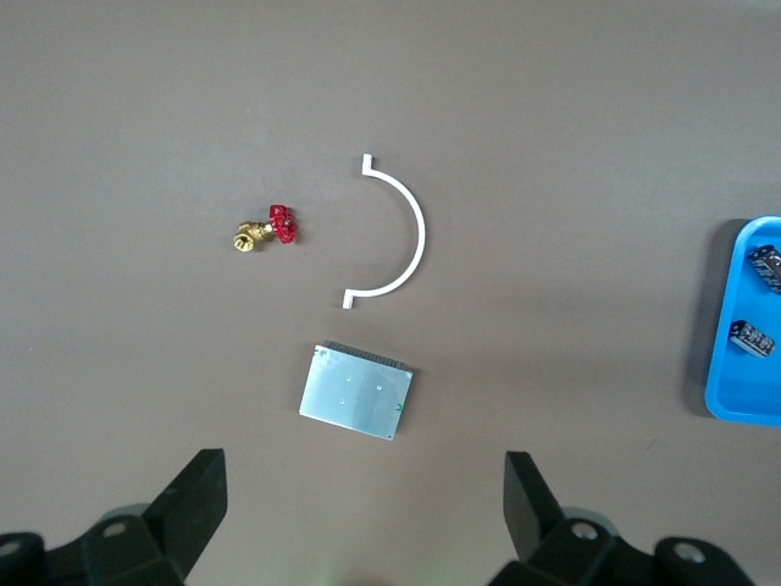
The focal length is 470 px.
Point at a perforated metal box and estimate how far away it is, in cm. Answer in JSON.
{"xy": [356, 390], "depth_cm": 61.9}
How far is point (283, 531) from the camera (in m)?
0.696
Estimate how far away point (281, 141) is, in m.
0.614
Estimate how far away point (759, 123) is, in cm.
58.0
